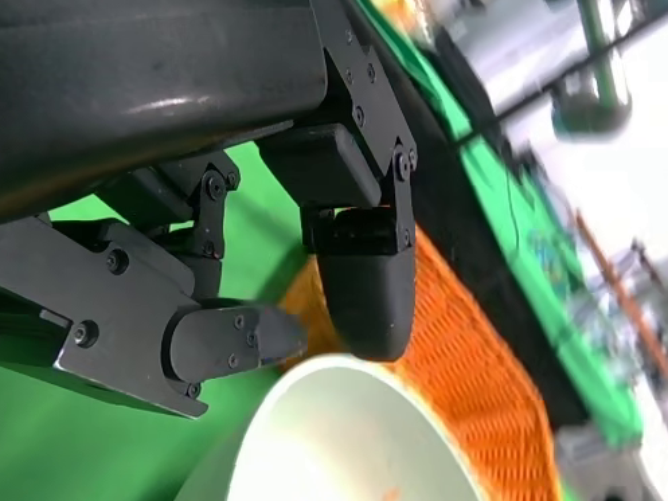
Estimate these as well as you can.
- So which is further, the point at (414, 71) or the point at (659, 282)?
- In terms of distance to the camera, between the point at (414, 71) and the point at (659, 282) the larger belongs to the point at (659, 282).
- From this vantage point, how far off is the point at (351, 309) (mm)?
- The depth of the point at (351, 309) is 144 millimetres.
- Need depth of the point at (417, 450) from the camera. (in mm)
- The camera sees the point at (417, 450) at a depth of 306 millimetres.
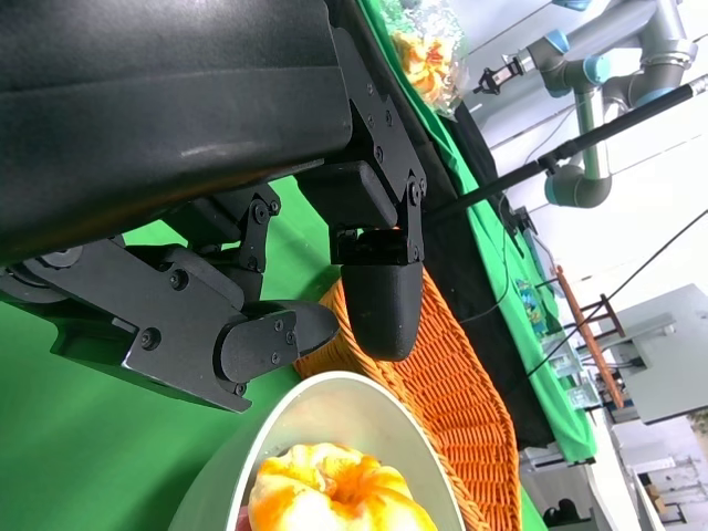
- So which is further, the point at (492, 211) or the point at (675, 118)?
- In terms of distance to the camera, between the point at (492, 211) and the point at (675, 118) the larger belongs to the point at (675, 118).
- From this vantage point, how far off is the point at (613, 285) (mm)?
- The depth of the point at (613, 285) is 1872 millimetres.
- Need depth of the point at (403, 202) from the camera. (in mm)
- The camera sees the point at (403, 202) at a depth of 128 millimetres.
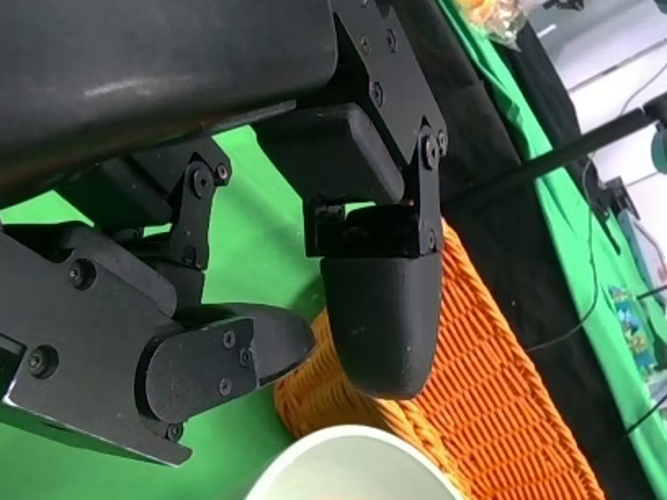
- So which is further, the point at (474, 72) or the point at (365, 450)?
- In terms of distance to the camera, between the point at (474, 72) and the point at (365, 450) the larger belongs to the point at (474, 72).
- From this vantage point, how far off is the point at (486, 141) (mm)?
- The depth of the point at (486, 141) is 801 millimetres.
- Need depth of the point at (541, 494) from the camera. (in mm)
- The camera sees the point at (541, 494) at a depth of 461 millimetres.
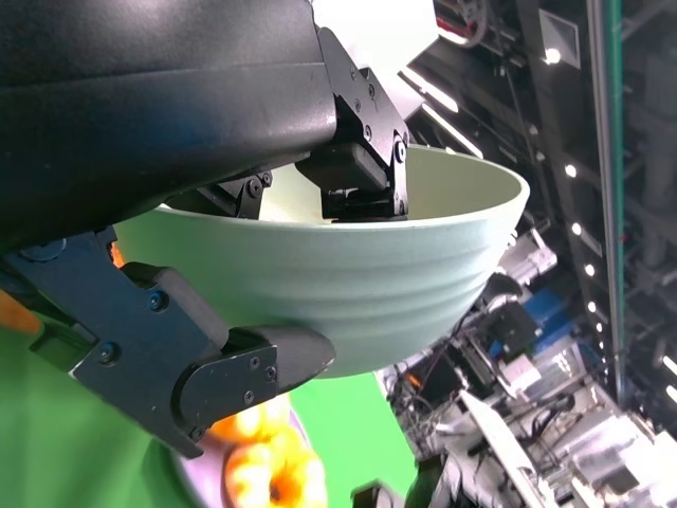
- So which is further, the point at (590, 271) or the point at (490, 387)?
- In terms of distance to the camera, between the point at (590, 271) and the point at (490, 387) the larger belongs to the point at (590, 271).
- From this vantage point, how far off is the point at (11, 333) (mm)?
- The depth of the point at (11, 333) is 301 millimetres.
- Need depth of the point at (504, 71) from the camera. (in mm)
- The camera sees the point at (504, 71) at a depth of 4792 millimetres.
